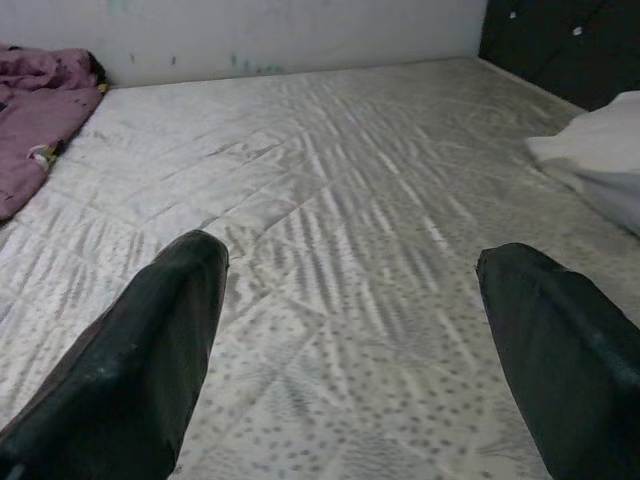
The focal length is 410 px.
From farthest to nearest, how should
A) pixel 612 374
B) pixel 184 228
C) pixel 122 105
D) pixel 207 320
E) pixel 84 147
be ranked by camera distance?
pixel 122 105 > pixel 84 147 > pixel 184 228 > pixel 207 320 > pixel 612 374

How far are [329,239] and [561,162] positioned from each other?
460 millimetres

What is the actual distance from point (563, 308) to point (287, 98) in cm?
117.4

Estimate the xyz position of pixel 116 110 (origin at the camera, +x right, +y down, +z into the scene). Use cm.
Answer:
(-56.4, -35.2, 112.6)

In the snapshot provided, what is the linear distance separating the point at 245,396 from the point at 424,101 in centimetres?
95.4

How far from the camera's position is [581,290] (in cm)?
7.5

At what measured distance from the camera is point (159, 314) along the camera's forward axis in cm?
6.6

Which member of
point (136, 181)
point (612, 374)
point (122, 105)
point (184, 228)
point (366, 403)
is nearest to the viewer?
point (612, 374)

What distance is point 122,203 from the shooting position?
0.749m

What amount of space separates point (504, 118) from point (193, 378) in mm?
1108

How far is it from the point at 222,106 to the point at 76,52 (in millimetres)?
451

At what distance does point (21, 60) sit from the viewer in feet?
3.723

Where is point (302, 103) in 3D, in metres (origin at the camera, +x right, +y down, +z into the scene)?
(-0.051, -0.372, 1.132)

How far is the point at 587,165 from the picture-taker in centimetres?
69.6

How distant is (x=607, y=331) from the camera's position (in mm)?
65

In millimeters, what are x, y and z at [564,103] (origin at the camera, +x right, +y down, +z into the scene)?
(642, -356, 1078)

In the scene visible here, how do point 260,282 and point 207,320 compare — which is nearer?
point 207,320

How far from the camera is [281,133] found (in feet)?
3.195

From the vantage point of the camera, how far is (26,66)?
1.141 meters

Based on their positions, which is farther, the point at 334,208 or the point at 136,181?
the point at 136,181

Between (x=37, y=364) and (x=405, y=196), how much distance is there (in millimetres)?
596

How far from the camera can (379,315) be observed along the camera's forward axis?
52.2cm

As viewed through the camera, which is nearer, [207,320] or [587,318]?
[587,318]
